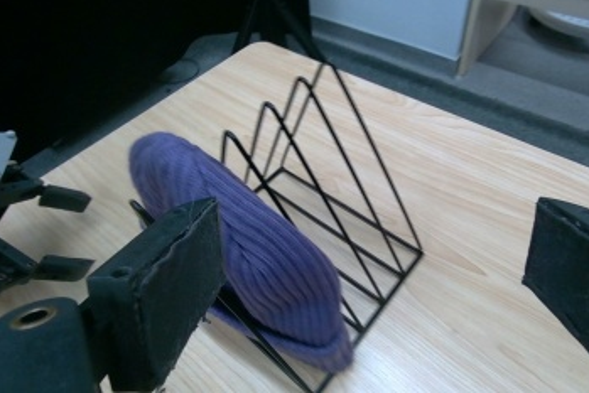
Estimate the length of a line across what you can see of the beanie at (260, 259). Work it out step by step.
Actual size ≈ 20.5 cm
Edges: (147, 136), (351, 358)
Apparent size = sqrt((351 - 147)^2 + (358 - 136)^2) = 301 px
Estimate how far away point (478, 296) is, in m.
0.32
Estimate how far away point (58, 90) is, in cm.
117.3
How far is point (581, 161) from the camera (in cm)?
116.3
